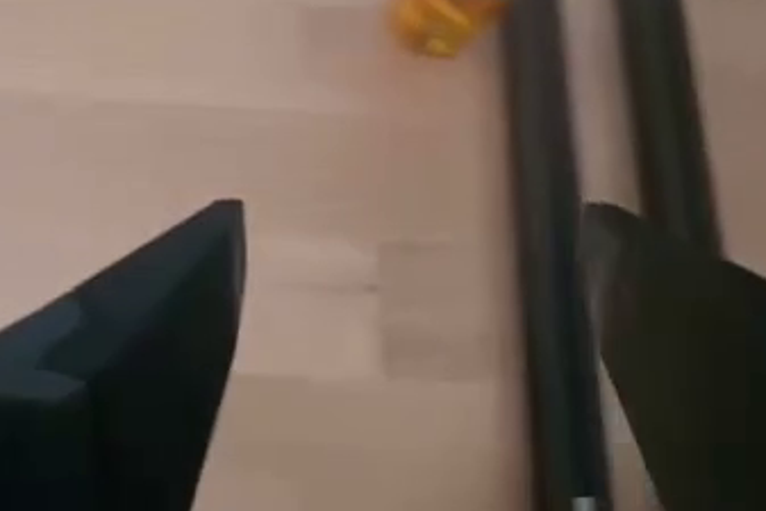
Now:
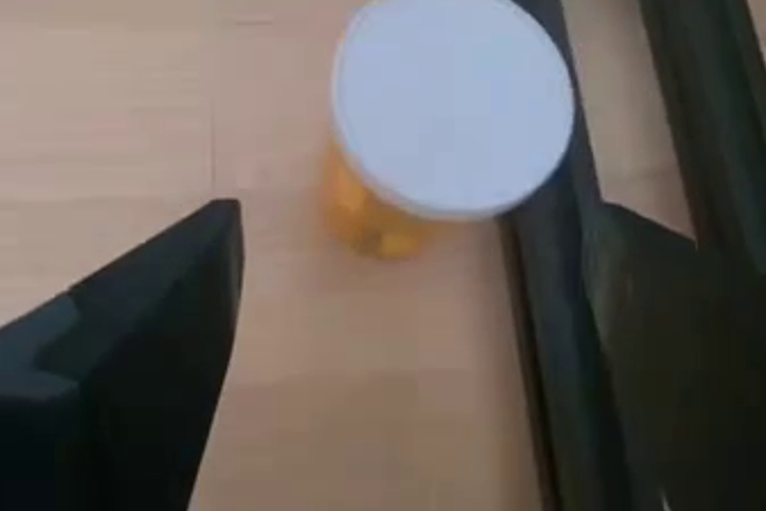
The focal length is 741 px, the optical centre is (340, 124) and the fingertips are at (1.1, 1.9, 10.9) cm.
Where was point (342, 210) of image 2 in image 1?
[402, 21]
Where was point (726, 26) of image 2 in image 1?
out of view
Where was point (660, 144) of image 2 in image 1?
[607, 19]
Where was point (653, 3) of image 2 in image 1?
out of view
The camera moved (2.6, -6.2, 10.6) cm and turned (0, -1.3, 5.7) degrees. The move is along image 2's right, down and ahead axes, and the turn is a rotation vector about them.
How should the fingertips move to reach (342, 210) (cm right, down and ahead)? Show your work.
Same point in image 1: (402, 21)
Lens distortion: small
Corrected for the turn = (402, 21) rotated by (0, 1.3, -5.7) degrees = (408, 14)
Shift in y = 14 - 210 = -196 px
Pixels from centre = 14 - 124 = -110 px
Depth = (focal length · move down - pixels from centre · move ahead) / shift = (741 · (-6.2) - (-110) · 10.6) / (-196) = (-4594.2 - (-1166)) / (-196) = -3428.2 / (-196) = 17.5 cm
Right of the camera = (x - centre x) · depth / focal length = (342 - 340) · 17.5 / 741 = 0.0 cm
Down from the camera = (y - centre y) · depth / focal length = (210 - 124) · 17.5 / 741 = 2.0 cm
From the fingertips = (right, down, depth) - fingertips = (0.0, 2.0, 17.5) - (1.1, 1.9, 10.9) = (-1.1, 0.1, 6.6) cm
Between the fingers? no
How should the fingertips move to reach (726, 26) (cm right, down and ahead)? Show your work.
Same point in image 1: out of view, so can't triangulate
Depth ≈ 20.4 cm
Right of the camera = (x - centre x) · depth / focal length = (726 - 340) · 20.4 / 741 = 10.6 cm
Down from the camera = (y - centre y) · depth / focal length = (26 - 124) · 20.4 / 741 = -2.7 cm
From the fingertips = (right, down, depth) - fingertips = (10.6, -2.7, 20.4) - (1.1, 1.9, 10.9) = (9.5, -4.6, 9.5) cm
Between the fingers? no
